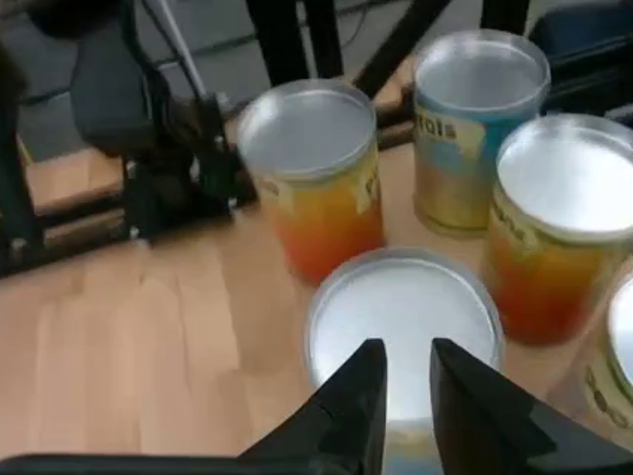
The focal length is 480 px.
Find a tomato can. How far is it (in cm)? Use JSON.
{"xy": [307, 124], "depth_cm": 23.5}
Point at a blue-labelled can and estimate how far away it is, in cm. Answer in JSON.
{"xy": [483, 73], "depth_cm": 24.6}
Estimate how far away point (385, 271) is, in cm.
18.2
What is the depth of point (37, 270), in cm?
51.1
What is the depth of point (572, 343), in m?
0.260
